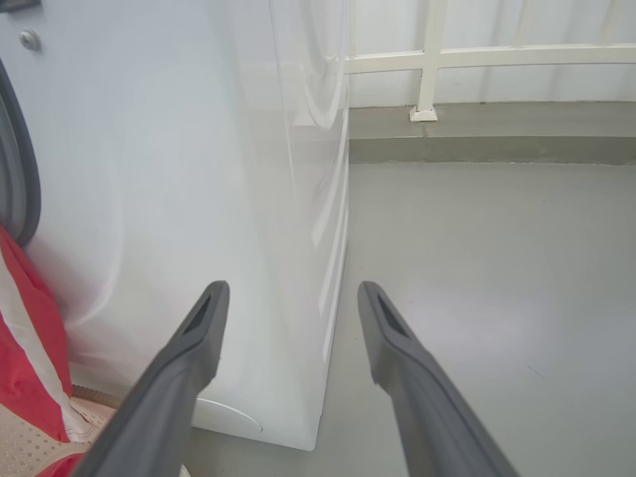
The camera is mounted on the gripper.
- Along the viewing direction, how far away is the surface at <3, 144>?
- 16.5 cm.
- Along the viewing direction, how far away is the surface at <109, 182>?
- 14.9 cm.
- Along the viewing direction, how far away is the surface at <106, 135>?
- 13.1 cm.
